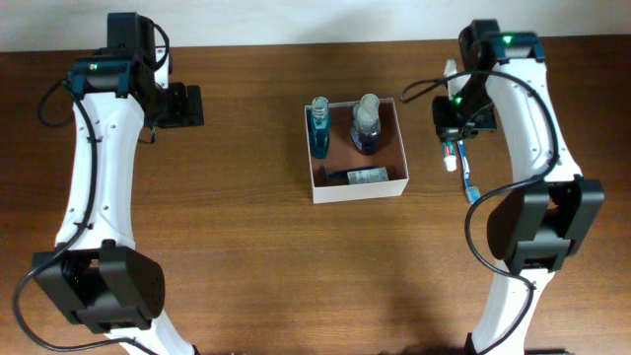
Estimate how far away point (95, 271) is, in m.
0.499
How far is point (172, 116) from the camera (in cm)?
70.1
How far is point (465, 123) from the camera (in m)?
0.750
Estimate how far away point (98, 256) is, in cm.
47.2
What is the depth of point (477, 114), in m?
0.723
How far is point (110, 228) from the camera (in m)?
0.449
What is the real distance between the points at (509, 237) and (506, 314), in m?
0.144
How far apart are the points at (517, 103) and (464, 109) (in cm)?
16.5
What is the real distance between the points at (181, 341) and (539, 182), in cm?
52.7
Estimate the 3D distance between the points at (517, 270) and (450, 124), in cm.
28.5
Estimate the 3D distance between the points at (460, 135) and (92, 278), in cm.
59.7
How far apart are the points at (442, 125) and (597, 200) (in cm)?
29.8
